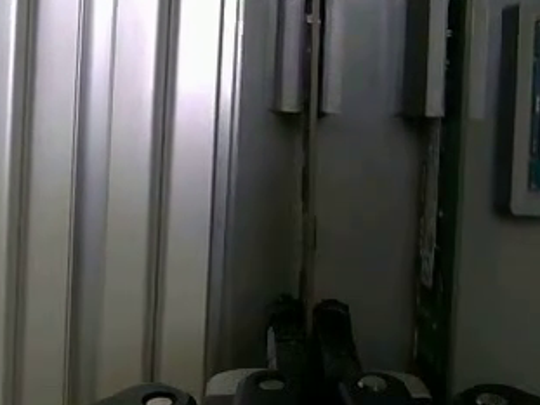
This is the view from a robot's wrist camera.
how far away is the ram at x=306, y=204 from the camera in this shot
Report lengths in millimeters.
188 millimeters
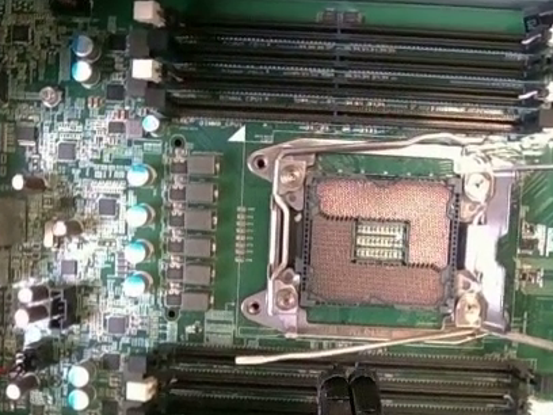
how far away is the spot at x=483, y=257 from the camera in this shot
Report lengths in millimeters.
194 millimeters
